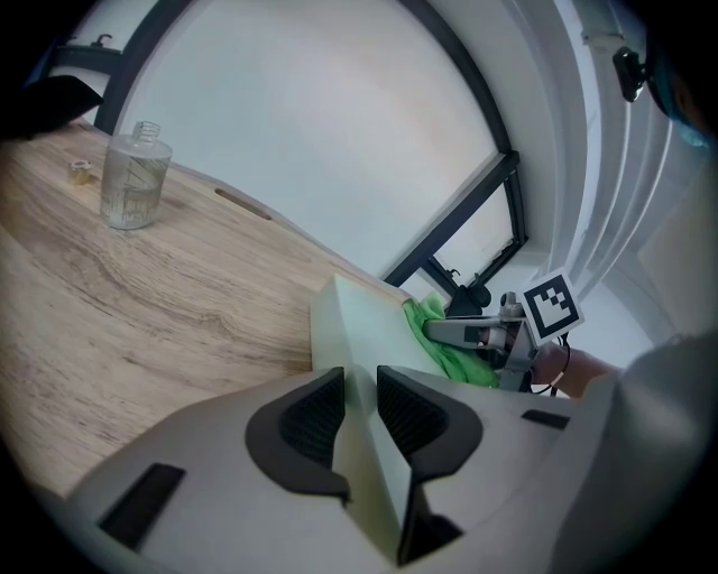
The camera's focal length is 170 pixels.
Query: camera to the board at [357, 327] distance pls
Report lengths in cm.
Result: 14.6 centimeters.
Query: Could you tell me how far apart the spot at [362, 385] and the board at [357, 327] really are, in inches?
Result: 1.9 inches.
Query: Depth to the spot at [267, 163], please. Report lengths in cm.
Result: 51.2 centimeters.
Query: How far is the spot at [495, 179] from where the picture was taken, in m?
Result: 0.695 meters.
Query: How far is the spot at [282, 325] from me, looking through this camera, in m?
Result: 0.161 meters.
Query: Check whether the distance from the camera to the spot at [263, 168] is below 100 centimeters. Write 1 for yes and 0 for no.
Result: 1
